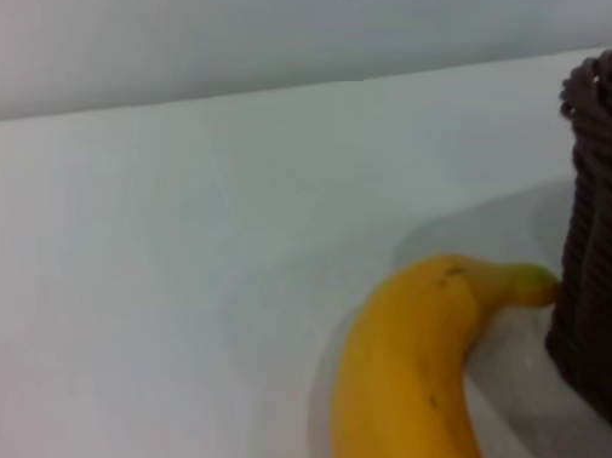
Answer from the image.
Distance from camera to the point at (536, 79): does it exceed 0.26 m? Yes.
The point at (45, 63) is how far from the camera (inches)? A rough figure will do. ~13 in.
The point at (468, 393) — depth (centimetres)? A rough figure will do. ~26 cm.
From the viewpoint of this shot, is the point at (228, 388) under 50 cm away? Yes.
